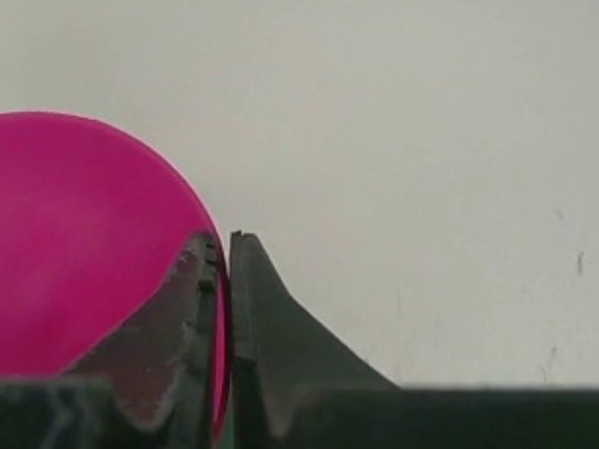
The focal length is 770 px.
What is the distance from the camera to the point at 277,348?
91mm

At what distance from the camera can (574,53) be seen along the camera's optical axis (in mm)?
432

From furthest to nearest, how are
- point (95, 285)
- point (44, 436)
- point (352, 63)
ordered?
point (352, 63)
point (95, 285)
point (44, 436)

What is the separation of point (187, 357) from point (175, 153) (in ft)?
0.937

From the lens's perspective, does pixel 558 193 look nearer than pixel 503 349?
No

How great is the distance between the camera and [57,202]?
0.157 meters

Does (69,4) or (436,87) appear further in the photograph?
(436,87)

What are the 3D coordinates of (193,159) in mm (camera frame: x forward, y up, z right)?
(366, 32, -52)

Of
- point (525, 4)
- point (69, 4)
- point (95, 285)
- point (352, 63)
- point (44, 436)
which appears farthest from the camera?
point (525, 4)

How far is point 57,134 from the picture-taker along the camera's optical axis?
0.157 m

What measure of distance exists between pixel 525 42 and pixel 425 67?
0.064 metres

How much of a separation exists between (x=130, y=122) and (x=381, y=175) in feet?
0.417

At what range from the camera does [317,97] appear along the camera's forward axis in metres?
0.389

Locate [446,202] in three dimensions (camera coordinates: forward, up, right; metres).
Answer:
(0.391, 0.011, 0.073)

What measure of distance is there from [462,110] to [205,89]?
0.446 feet

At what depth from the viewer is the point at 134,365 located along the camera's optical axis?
84mm

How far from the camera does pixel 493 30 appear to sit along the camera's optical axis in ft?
1.390

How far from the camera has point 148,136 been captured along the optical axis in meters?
0.363

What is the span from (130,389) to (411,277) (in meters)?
0.309

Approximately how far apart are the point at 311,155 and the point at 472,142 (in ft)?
0.286

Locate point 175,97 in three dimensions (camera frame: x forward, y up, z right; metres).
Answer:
(0.371, 0.063, -0.061)

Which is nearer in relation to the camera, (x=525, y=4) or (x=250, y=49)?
(x=250, y=49)

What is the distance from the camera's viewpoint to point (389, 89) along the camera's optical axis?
400 millimetres
